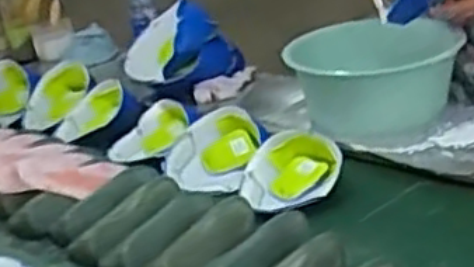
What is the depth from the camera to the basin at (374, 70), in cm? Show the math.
Edge pixels: (282, 60), (465, 34)
Actual size across the line of sight ≈ 32.9 cm
Size in pixels = √((465 - 282)² + (60 - 34)²) = 185 px
Focal length ≈ 840 px
Depth = focal length · actual size / size in pixels = 840 · 32.9 / 185 = 149.4 cm
